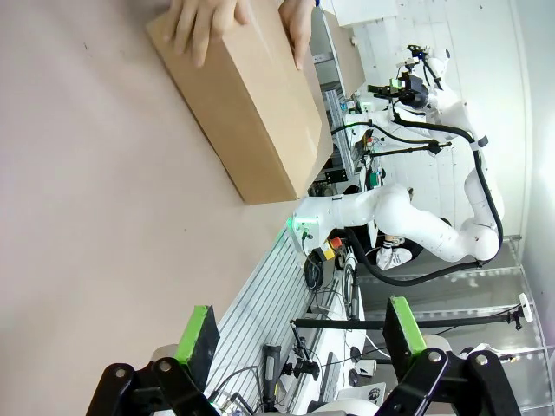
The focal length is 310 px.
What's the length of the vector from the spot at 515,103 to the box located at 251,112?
122.0in
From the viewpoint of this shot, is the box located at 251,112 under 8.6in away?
No
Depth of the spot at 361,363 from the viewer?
54.0in
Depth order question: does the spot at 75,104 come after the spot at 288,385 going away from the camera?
No
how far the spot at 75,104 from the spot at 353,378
57.8in
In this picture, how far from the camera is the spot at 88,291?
10.9in
